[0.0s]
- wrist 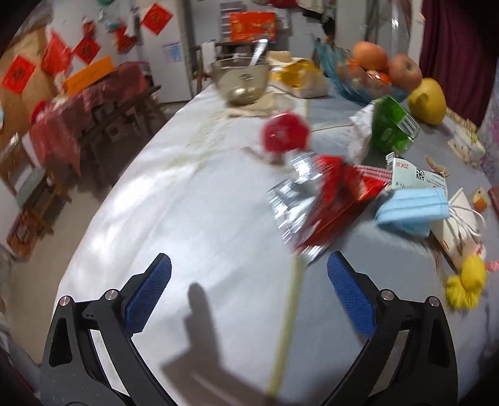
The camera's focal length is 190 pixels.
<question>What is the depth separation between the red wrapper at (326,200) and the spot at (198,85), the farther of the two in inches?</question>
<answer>64.2 inches.</answer>
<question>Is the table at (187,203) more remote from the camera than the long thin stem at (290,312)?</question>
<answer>Yep.</answer>
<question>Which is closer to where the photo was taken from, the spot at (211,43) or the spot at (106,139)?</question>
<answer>The spot at (211,43).</answer>
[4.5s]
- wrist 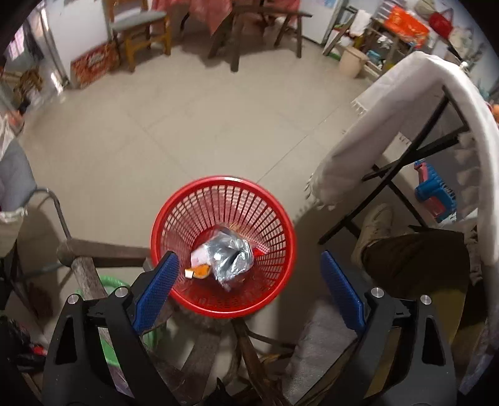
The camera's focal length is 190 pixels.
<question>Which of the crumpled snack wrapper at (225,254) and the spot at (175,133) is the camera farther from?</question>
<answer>The spot at (175,133).</answer>
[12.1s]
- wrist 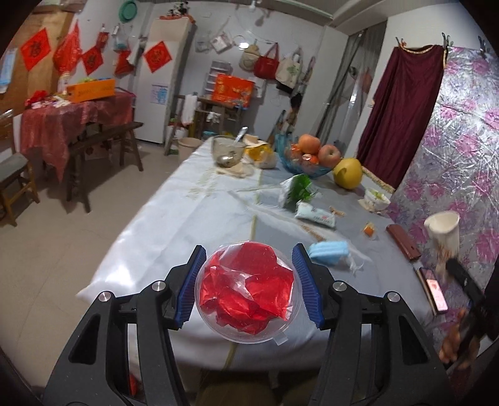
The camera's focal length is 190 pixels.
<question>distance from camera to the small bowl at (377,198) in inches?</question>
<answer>22.8 inches.</answer>
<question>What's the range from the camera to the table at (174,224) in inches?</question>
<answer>12.6 inches.</answer>
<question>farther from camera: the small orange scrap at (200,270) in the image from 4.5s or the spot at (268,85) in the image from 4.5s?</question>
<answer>The spot at (268,85) in the image from 4.5s.</answer>
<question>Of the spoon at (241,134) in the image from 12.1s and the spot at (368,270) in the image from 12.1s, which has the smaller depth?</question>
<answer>The spot at (368,270) in the image from 12.1s.</answer>
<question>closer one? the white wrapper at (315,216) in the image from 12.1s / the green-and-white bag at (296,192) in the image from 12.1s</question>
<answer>The white wrapper.</answer>
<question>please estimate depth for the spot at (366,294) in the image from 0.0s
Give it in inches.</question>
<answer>2.4 inches.</answer>
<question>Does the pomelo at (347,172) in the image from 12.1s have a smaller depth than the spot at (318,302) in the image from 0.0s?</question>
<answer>Nope.</answer>
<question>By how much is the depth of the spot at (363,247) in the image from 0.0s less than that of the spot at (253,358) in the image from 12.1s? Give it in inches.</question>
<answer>1.4 inches.</answer>
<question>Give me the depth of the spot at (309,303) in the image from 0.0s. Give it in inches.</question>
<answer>4.5 inches.</answer>
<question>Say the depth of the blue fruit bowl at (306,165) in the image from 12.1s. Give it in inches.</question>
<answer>25.2 inches.</answer>
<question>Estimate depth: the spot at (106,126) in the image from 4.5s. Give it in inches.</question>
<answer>31.4 inches.</answer>
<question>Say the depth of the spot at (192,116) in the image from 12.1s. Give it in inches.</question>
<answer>77.4 inches.</answer>
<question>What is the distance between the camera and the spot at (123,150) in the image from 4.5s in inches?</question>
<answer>29.9 inches.</answer>
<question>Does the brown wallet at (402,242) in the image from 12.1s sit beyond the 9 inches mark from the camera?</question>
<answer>Yep.</answer>
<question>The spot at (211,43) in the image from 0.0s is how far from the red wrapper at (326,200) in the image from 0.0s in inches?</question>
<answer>78.6 inches.</answer>
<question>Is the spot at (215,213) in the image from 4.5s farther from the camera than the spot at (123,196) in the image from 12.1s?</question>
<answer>Nope.</answer>
